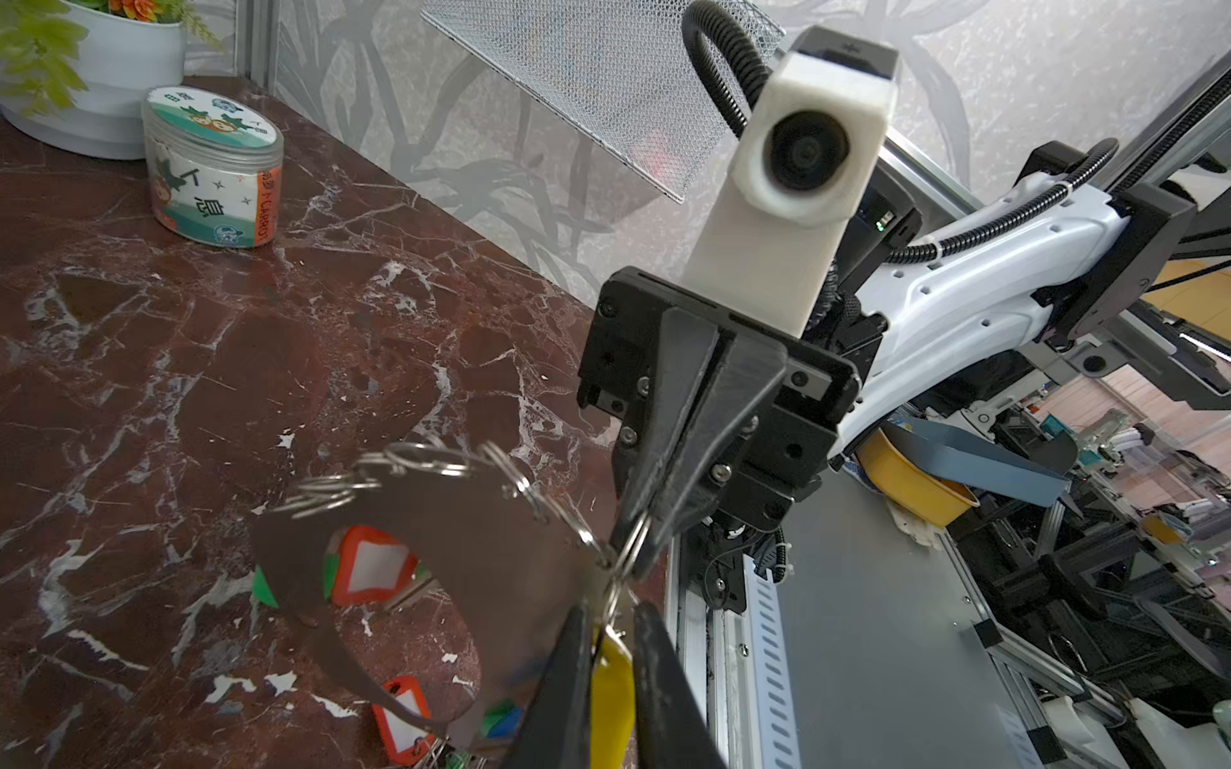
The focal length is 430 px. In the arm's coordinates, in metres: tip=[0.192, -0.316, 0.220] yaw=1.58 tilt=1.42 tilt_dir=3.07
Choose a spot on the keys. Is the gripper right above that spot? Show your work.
Keys: pixel (613, 677)
Going straight down, the gripper lands at: (609, 632)
Gap right in the image ≈ 0.002 m
Gap up in the image ≈ -0.007 m
Image right, in the arm's axes = (cos(yaw), sin(yaw)) = (cos(1.58), sin(1.58)) = (-0.009, 1.000)
Image up, in the arm's axes = (-sin(yaw), cos(yaw)) = (-1.000, -0.009)
Move = gap right × image right + gap up × image up = 0.002 × (-0.009, 1.000) + (-0.007) × (-1.000, -0.009) = (0.007, 0.002) m
New position = tip + move = (0.192, -0.316) + (0.007, 0.002) = (0.199, -0.314) m
Length of the move = √(0.007² + 0.002²) = 0.007 m
Lined up (within 0.02 m)? 0.007 < 0.02, so yes
